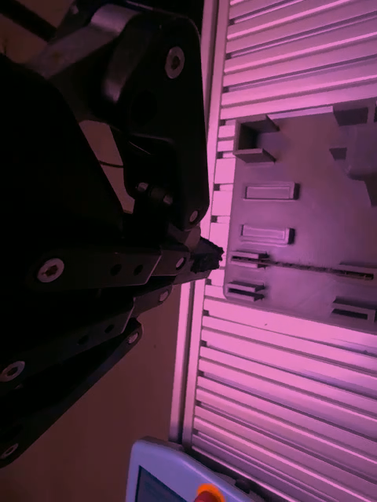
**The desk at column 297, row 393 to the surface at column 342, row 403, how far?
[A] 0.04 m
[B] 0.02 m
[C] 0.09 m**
A

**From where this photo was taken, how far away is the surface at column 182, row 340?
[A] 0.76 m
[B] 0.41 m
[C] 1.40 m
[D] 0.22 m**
B

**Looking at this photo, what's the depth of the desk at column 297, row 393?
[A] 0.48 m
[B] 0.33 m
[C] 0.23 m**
B

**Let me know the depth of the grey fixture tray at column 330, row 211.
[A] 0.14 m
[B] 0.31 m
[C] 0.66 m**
B

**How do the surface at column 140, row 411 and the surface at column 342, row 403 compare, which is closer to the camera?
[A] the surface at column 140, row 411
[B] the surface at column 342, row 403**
B

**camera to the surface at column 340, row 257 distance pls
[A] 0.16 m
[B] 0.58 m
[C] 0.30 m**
C

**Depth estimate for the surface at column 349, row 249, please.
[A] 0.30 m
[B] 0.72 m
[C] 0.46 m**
A

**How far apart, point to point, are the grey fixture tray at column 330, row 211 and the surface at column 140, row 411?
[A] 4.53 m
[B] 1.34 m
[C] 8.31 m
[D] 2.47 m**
B

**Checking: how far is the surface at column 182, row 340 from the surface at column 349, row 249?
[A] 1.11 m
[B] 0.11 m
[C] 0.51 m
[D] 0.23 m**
D

